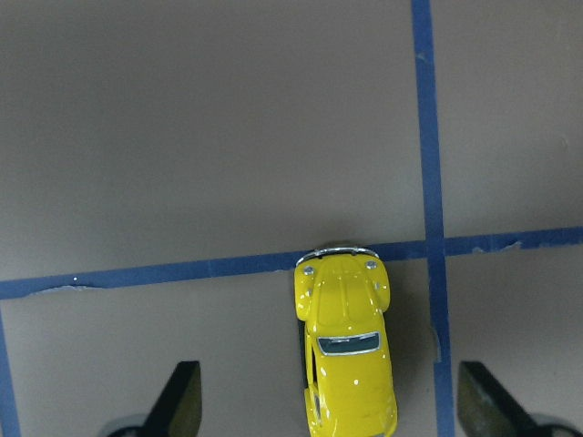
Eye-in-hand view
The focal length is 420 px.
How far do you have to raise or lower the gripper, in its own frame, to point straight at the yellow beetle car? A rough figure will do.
Up by 25 mm.
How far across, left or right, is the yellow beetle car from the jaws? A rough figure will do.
Right by 9 mm.
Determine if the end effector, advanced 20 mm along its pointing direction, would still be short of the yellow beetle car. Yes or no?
Yes.
